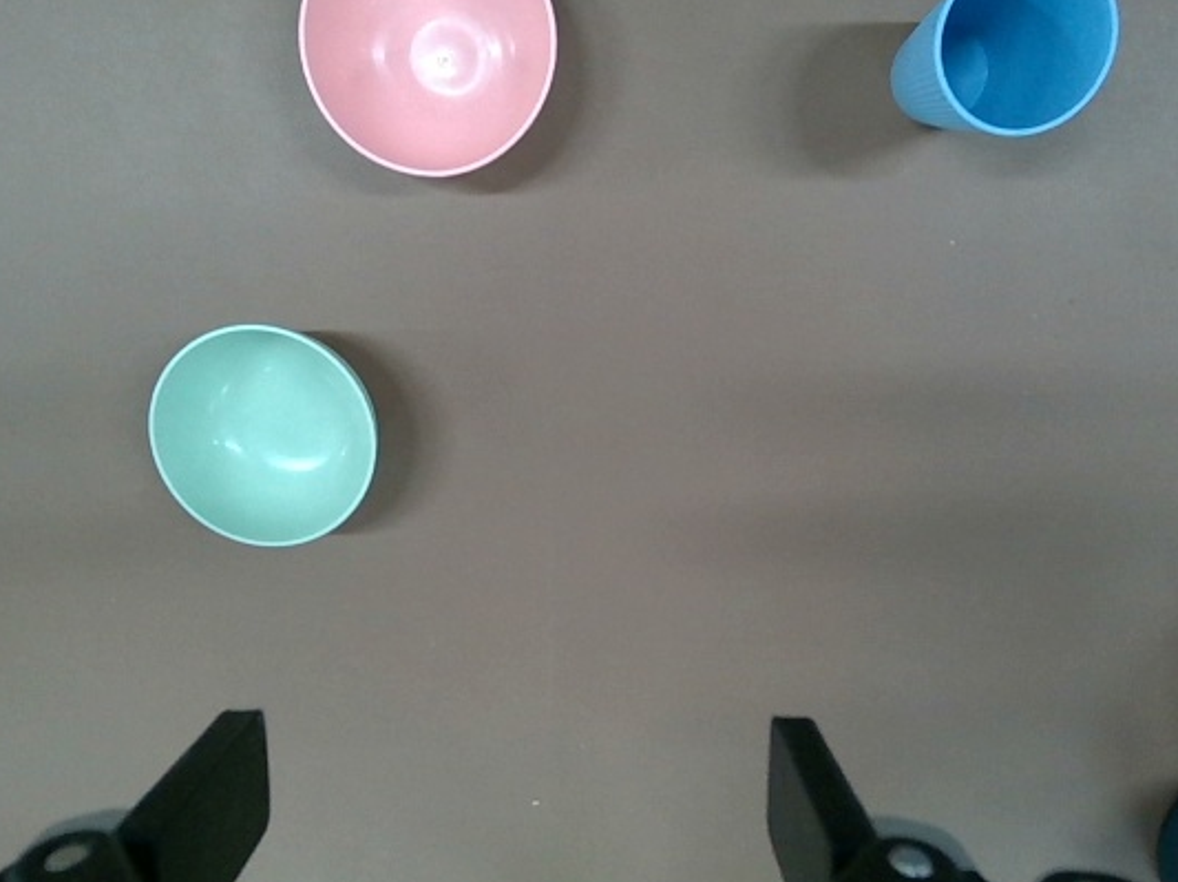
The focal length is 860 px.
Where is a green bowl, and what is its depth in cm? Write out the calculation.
Pixel: (259, 418)
Edge pixels: (151, 435), (376, 435)
Size in the image = 376 - 151 = 225 px
True size: about 13.1 cm
Depth = focal length * true size / size in the image = 860 * 13.1 / 225 = 50.1 cm
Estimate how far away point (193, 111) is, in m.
0.51
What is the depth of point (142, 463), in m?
0.56
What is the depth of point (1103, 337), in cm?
52.0
